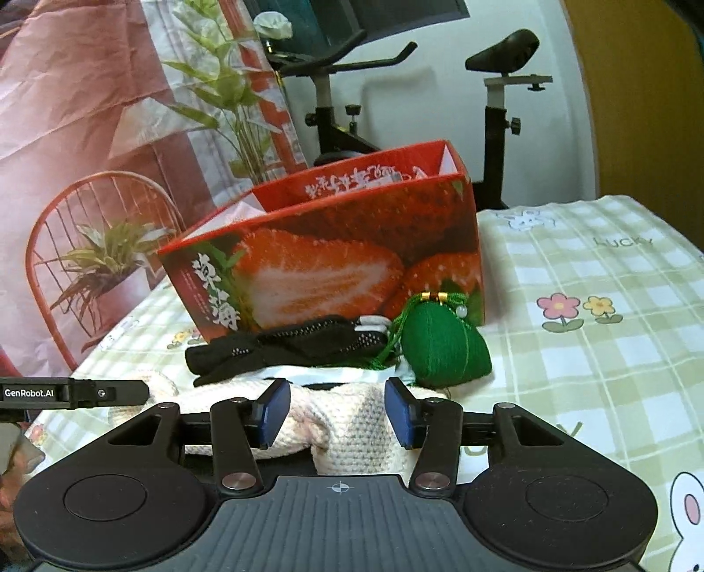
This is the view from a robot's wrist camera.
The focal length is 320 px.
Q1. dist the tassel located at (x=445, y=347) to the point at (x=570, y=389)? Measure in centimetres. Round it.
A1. approx. 9 cm

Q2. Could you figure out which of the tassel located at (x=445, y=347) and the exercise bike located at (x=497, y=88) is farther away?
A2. the exercise bike

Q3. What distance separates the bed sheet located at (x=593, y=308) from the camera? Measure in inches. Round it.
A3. approx. 9 in

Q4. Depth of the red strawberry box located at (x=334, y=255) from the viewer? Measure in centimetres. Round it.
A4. approx. 26 cm

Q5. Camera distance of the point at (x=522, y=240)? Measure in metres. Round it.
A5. approx. 0.35 m

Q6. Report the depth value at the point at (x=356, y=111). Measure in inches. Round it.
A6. approx. 38 in

